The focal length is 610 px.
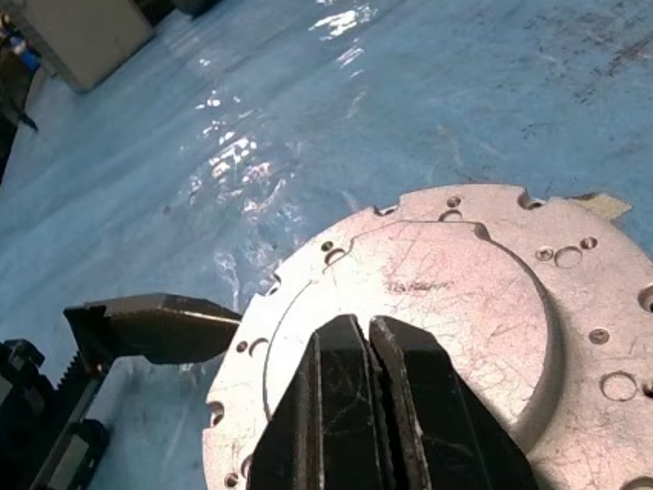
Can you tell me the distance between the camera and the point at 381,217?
0.14 metres

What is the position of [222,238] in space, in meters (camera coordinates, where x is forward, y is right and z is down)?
(0.294, -0.051, -0.002)

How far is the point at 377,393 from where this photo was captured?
0.08 metres

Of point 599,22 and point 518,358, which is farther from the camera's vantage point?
point 599,22

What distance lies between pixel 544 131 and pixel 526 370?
6.27 inches

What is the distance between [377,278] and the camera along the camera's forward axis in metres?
0.12

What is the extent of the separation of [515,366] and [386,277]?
0.03 metres

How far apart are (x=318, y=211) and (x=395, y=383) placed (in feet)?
0.62

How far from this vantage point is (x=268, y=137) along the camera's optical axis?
13.99 inches

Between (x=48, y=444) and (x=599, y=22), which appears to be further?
(x=599, y=22)

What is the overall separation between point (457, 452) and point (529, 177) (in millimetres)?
165

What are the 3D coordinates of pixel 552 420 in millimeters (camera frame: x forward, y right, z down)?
(90, 33, 26)

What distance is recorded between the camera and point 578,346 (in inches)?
3.80

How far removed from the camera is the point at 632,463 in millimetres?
81

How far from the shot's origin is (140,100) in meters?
0.56

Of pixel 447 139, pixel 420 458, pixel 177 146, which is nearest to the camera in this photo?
pixel 420 458

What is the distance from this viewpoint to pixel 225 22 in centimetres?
59.4

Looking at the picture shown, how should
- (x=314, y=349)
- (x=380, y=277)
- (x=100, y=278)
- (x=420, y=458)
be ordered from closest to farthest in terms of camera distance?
(x=420, y=458)
(x=314, y=349)
(x=380, y=277)
(x=100, y=278)

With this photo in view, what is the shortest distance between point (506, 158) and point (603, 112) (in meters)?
0.04

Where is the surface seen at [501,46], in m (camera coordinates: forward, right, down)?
(0.293, 0.082, -0.092)

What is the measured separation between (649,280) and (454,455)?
2.08 inches

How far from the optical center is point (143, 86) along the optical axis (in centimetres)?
58.7

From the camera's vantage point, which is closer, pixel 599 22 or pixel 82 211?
pixel 599 22
